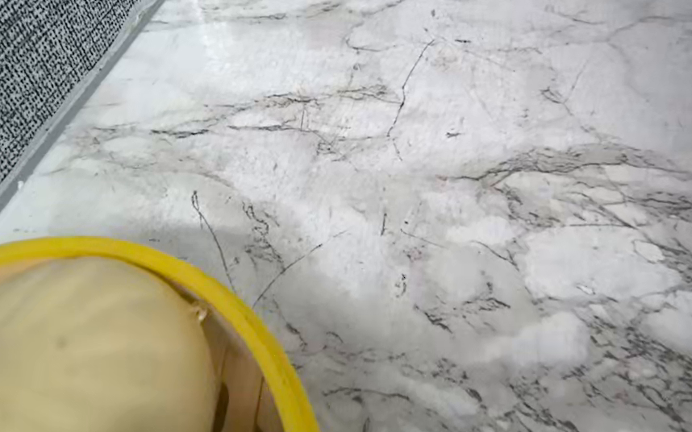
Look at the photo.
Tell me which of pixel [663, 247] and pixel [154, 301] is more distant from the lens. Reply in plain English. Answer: Pixel [663, 247] lies farther out.
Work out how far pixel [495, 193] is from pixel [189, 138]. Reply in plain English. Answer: About 14.8 cm, straight-line.
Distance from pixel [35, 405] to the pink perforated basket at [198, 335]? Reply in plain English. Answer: This image doesn't seem to have a pink perforated basket in it.
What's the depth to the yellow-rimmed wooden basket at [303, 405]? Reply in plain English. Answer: About 12.7 cm.
